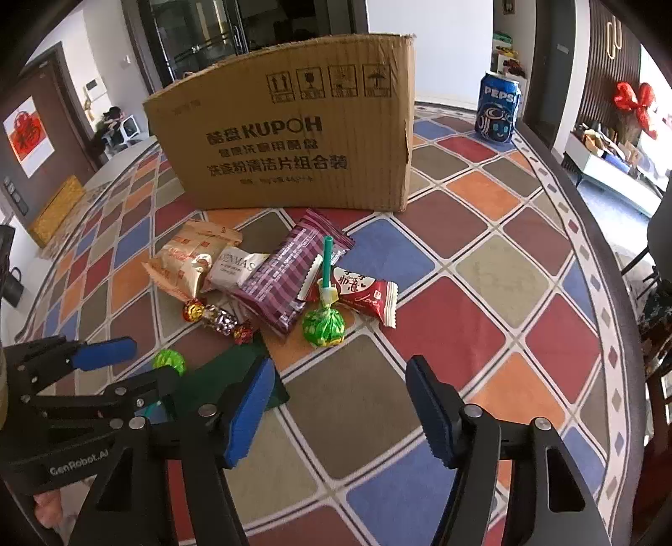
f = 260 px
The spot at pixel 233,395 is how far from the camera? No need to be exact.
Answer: roughly 0.08 m
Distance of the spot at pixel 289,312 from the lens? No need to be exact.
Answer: roughly 0.17 m
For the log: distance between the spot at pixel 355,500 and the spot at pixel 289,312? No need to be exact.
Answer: roughly 0.12 m
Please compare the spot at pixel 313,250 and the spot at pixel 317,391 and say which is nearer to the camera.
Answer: the spot at pixel 317,391
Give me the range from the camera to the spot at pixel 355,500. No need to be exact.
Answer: roughly 0.11 m
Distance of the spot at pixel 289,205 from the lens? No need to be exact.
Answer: roughly 0.23 m
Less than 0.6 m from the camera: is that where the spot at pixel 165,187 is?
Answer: yes
